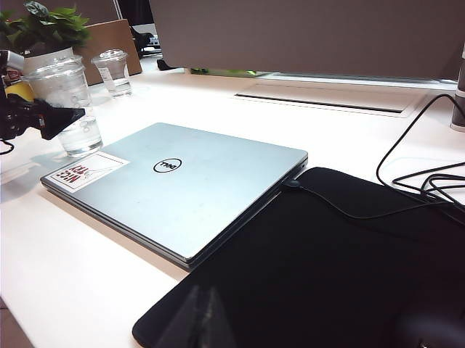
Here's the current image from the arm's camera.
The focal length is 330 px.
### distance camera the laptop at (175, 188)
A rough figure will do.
411 mm.

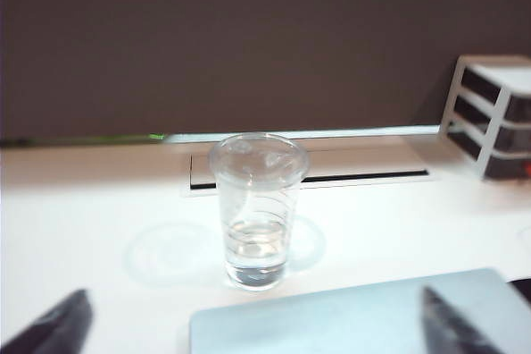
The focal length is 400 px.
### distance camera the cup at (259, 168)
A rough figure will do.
365 mm.

